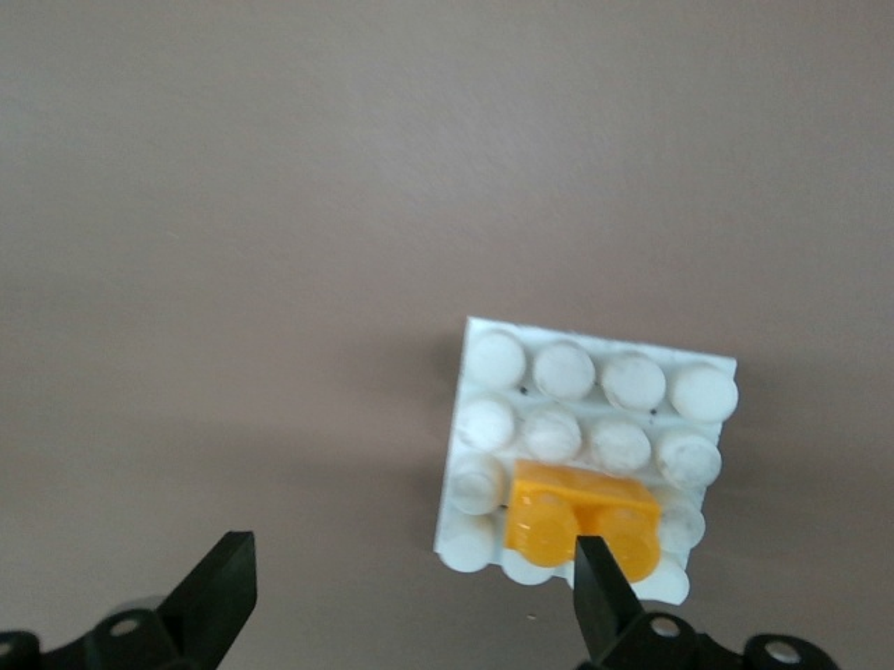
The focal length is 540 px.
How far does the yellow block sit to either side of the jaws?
Right 6.7 centimeters
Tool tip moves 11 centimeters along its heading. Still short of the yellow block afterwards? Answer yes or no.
No
